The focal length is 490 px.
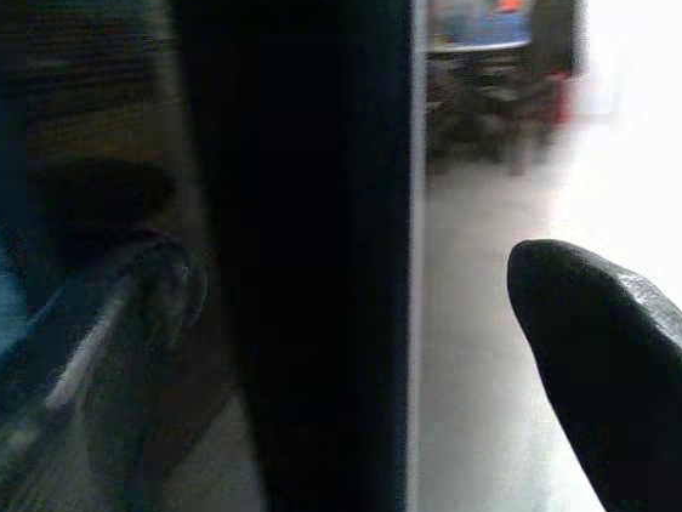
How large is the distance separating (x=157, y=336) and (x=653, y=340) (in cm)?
7.7

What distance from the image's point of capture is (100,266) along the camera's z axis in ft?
0.232

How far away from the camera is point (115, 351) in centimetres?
6.9

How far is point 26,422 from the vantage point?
5.3 cm

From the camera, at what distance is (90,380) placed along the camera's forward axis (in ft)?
0.203

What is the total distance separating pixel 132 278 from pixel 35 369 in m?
0.025

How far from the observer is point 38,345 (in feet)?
0.184

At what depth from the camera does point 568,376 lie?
8.1cm

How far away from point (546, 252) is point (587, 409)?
0.028m

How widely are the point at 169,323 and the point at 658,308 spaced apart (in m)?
0.079

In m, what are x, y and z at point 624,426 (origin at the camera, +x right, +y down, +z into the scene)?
(0.039, 0.023, 0.068)

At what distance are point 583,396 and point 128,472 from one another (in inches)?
2.73

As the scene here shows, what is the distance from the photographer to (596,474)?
0.245 feet

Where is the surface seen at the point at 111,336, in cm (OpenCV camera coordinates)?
(-3.2, 1.1, 6.8)

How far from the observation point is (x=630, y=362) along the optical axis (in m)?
0.067

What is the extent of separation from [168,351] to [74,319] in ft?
0.106

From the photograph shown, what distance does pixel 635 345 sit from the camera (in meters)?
0.066

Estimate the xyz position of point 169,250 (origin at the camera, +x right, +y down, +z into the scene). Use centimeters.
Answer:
(-2.7, -0.1, 7.7)
